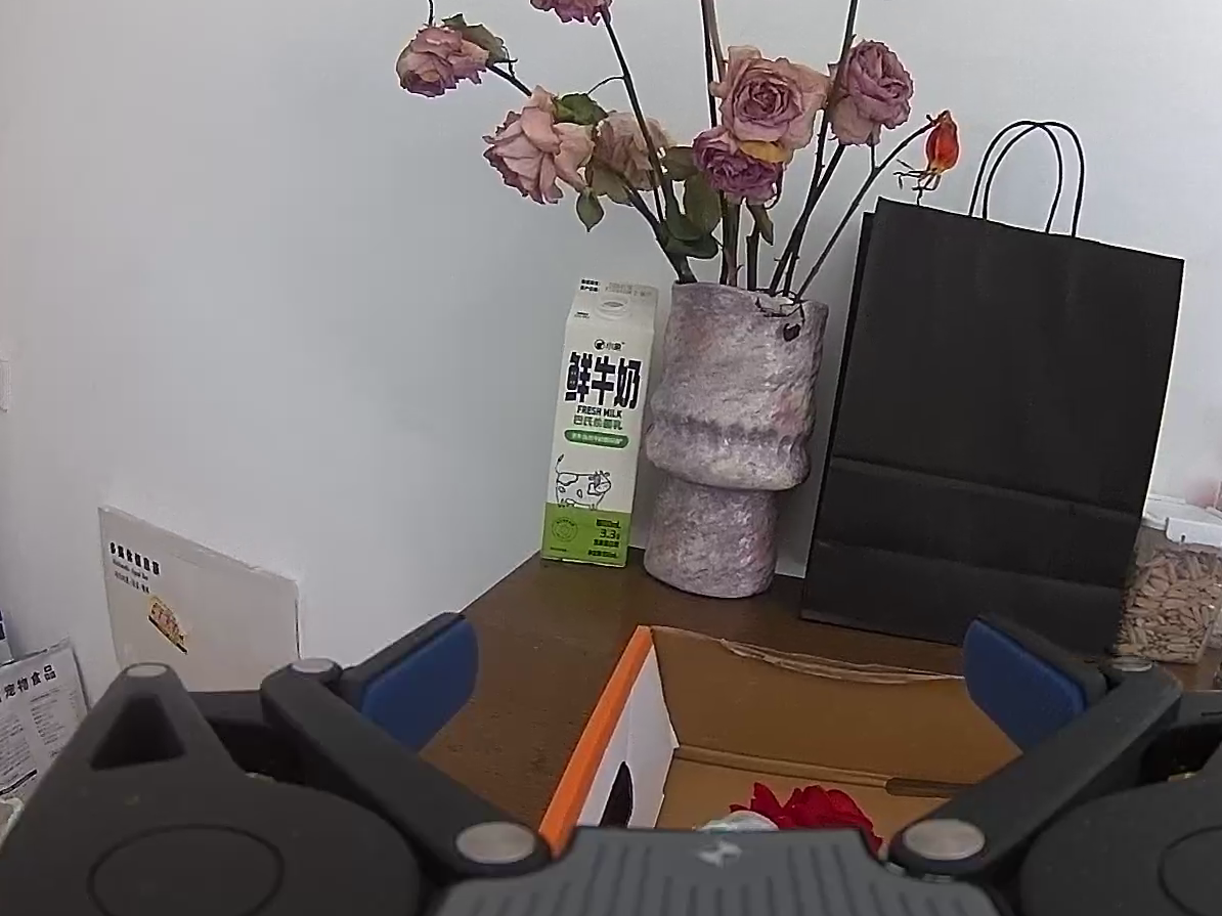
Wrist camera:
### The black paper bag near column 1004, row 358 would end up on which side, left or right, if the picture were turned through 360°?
right

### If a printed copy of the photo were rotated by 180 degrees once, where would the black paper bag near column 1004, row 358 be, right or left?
left

